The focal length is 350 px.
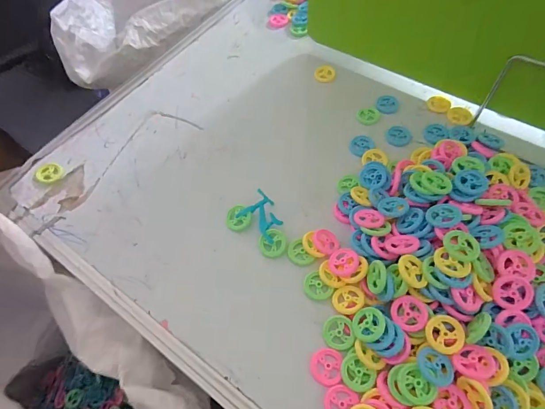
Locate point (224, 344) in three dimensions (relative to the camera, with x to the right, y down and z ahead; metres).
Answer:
(-0.045, 0.130, 0.322)

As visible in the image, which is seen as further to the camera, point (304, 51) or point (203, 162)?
point (304, 51)

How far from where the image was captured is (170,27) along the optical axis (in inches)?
22.77

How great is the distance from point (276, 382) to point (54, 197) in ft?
1.101

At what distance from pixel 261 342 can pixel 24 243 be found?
28.1 centimetres

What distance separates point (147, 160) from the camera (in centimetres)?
44.0

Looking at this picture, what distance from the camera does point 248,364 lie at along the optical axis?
0.317 m

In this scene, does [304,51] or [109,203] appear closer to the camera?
[109,203]

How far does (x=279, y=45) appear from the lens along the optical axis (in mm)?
542

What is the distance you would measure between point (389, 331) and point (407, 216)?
0.375ft

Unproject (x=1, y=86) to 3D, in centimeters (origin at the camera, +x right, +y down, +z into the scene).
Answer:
(-65.9, -28.8, 84.6)

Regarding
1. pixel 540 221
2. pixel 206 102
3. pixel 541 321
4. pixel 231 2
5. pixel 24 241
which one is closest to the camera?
pixel 541 321

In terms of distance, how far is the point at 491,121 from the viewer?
453 millimetres

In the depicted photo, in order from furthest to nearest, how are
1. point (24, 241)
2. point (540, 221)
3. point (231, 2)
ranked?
point (231, 2) → point (24, 241) → point (540, 221)

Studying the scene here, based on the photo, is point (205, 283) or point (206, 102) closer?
point (205, 283)

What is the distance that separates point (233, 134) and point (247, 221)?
144 millimetres

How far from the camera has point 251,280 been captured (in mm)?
353

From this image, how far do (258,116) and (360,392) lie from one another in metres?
0.354

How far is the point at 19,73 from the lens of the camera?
82.8 centimetres

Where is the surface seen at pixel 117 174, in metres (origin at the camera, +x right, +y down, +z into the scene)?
(-0.194, -0.038, 0.433)

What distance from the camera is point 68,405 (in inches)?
24.79

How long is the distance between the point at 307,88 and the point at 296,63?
5.0cm

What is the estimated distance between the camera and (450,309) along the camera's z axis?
297 mm
